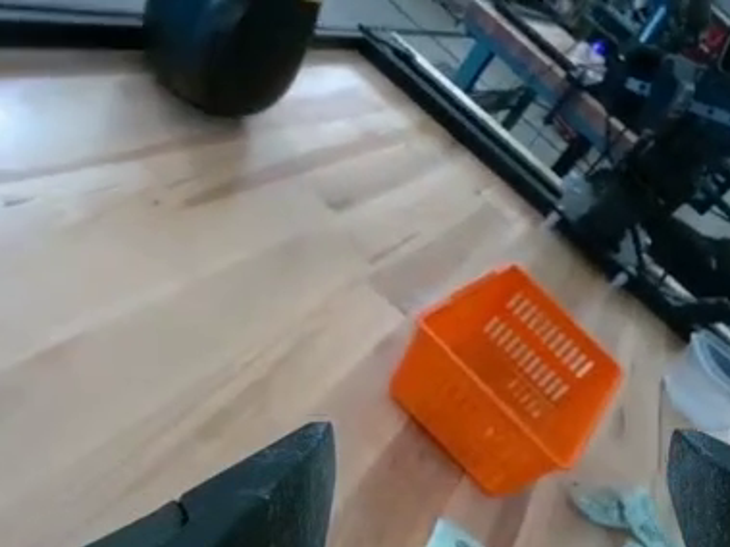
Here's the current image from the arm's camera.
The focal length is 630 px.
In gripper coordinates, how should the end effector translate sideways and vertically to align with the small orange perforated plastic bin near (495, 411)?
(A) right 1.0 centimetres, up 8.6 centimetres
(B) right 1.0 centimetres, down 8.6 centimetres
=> (B) right 1.0 centimetres, down 8.6 centimetres
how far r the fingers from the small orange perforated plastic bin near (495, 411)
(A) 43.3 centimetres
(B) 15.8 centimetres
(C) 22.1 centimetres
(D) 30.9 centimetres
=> (C) 22.1 centimetres
